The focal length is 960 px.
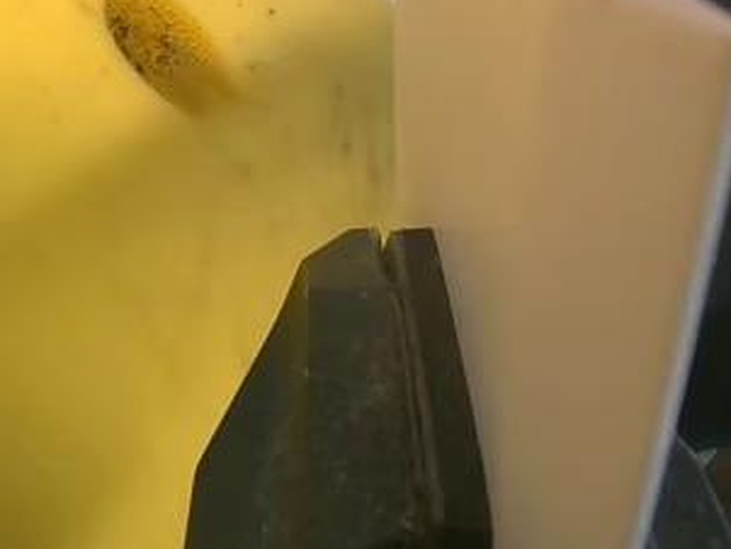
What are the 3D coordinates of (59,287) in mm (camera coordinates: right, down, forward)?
(-59, 3, 183)

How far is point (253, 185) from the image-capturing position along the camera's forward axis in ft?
0.808

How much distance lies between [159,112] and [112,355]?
0.229ft

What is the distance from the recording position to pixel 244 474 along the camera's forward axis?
64 millimetres

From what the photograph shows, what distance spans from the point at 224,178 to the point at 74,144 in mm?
45

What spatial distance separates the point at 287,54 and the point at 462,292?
0.232 m

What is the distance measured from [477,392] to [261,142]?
201 millimetres

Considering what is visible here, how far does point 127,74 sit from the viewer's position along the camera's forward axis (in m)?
0.227

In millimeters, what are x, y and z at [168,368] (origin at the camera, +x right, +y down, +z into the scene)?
(-40, 19, 196)

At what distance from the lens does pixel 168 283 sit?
207mm

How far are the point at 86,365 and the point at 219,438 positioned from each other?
12.1 cm

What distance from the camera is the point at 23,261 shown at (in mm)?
179

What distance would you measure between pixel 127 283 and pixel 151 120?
48 mm

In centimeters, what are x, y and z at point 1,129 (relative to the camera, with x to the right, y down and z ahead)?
(-7.3, -2.9, 18.8)

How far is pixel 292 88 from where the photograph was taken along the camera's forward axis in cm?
28.3

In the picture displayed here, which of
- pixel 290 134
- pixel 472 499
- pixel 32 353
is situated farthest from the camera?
pixel 290 134

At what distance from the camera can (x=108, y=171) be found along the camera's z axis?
0.681 feet

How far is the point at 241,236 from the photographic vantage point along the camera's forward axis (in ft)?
0.767

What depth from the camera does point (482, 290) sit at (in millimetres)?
64

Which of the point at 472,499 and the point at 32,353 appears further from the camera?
the point at 32,353

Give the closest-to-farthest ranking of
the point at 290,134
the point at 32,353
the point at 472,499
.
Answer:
the point at 472,499 → the point at 32,353 → the point at 290,134
